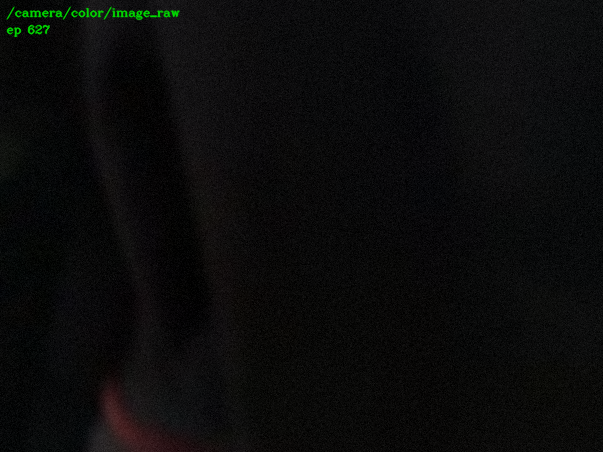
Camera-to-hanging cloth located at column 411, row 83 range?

In camera coordinates, the hanging cloth located at column 411, row 83 has a depth of 9.9 centimeters.

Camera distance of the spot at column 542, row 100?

The depth of the spot at column 542, row 100 is 10.0 centimeters.

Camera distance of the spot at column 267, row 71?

From the lens, the spot at column 267, row 71 is about 9.8 centimeters away.

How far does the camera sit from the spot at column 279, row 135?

The distance from the camera to the spot at column 279, row 135 is 10.2 centimeters.

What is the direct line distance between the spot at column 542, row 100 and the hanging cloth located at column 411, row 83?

Measured in 3D, the distance from the spot at column 542, row 100 to the hanging cloth located at column 411, row 83 is 1.4 centimeters.

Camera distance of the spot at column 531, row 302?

From the viewpoint of this photo, the spot at column 531, row 302 is 11.4 centimeters away.

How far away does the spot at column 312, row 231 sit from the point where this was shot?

The range from the camera to the spot at column 312, row 231 is 11.0 centimeters.

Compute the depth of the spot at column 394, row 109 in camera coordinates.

Judging by eye, the spot at column 394, row 109 is 10.1 centimeters from the camera.

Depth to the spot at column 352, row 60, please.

The depth of the spot at column 352, row 60 is 9.7 centimeters.

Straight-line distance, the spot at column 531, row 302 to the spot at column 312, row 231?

Straight-line distance, the spot at column 531, row 302 to the spot at column 312, row 231: 2.7 centimeters.

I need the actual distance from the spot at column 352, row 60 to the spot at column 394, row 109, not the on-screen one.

In the real scene, the spot at column 352, row 60 and the spot at column 394, row 109 are separated by 0.7 centimeters, point to point.

